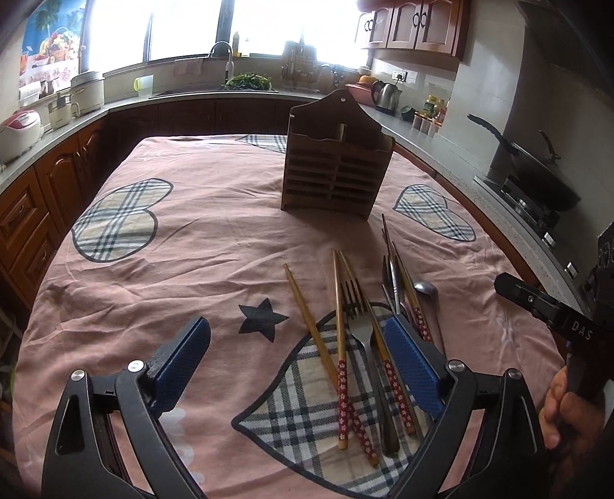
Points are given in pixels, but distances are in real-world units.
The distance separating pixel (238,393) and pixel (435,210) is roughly 0.47 metres.
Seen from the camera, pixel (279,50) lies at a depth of 1.39 metres.
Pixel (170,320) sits 0.19 metres from the camera.
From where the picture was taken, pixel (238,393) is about 0.16 metres away.
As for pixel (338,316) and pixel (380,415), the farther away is pixel (338,316).
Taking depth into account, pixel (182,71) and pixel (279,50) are 0.79 metres apart.
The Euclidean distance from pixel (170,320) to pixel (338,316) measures 0.16 metres.
